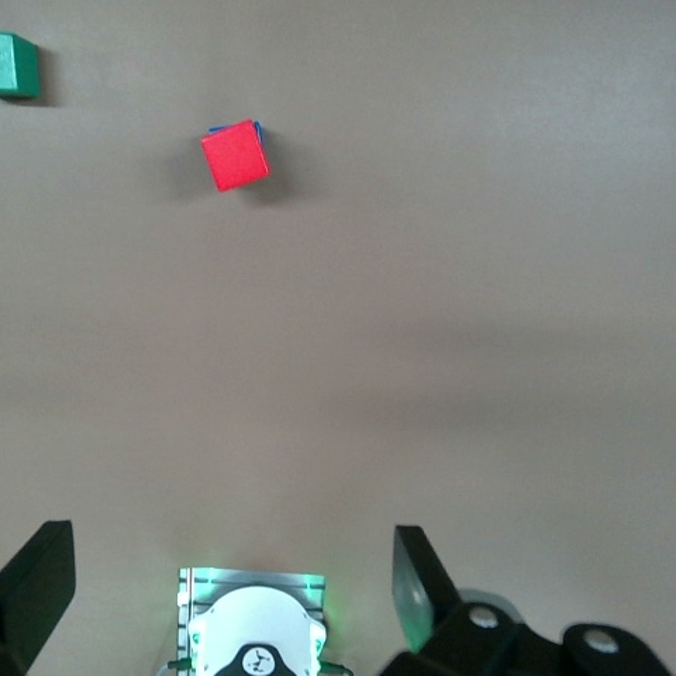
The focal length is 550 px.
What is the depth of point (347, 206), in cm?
58.8
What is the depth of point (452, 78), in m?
0.550
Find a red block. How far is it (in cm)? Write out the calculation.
Pixel: (235, 155)
Opposite edges: (224, 128), (246, 183)
Span in pixels = sqrt((246 - 224)**2 + (183 - 128)**2) = 59 px
Physical span ~ 5.0 cm
Distance = focal length * physical span / span in pixels = 550 * 5.0 / 59 = 46.6 cm
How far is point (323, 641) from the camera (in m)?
0.747
